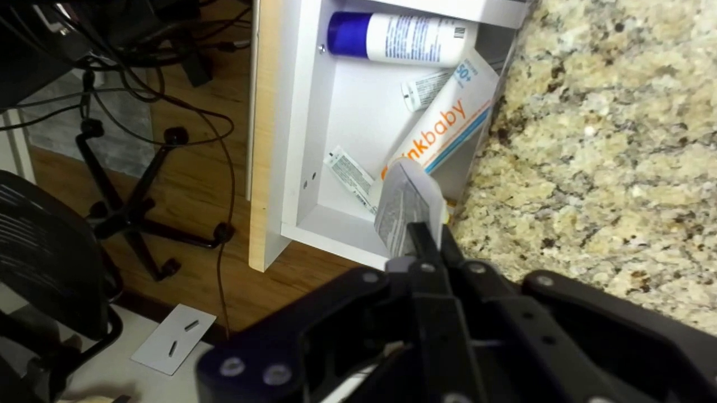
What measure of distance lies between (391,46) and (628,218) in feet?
0.68

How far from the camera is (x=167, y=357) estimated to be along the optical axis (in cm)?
162.6

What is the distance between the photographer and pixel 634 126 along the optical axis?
219 mm

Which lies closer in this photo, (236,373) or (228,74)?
(236,373)

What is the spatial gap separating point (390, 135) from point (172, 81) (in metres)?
1.20

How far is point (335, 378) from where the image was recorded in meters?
0.11

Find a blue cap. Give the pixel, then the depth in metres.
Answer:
(349,34), 0.333 metres

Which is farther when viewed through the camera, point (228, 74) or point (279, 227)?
point (228, 74)

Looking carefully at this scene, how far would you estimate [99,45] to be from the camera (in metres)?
0.45

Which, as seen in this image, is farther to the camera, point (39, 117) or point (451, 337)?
point (39, 117)

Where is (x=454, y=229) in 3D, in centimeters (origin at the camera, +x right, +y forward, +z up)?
(6.7, 28.6, -1.8)

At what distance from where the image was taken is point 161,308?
185.4 centimetres

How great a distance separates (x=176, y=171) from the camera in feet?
5.00

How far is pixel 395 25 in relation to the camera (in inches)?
12.48

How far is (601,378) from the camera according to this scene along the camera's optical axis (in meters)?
0.07

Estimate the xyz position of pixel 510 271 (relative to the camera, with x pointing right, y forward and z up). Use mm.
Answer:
(104, 279, -46)

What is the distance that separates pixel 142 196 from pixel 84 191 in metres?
0.43

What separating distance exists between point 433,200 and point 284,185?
0.834 ft
